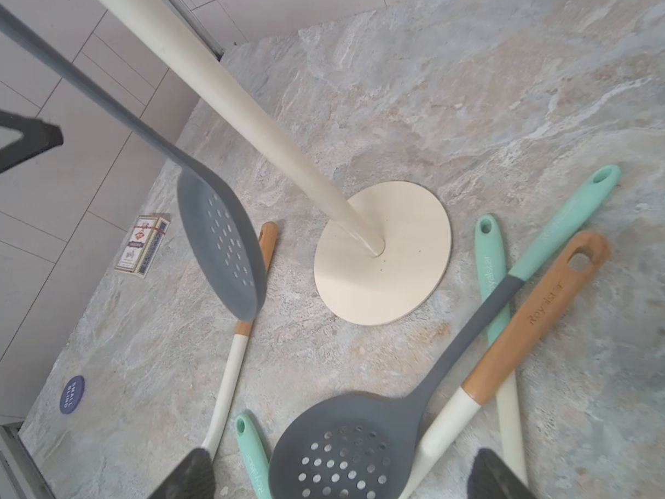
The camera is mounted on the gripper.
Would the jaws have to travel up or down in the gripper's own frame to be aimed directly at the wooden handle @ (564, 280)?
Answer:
down
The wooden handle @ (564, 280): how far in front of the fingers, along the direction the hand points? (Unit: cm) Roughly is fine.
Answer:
14
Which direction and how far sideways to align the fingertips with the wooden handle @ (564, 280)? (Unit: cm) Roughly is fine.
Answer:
right by 14
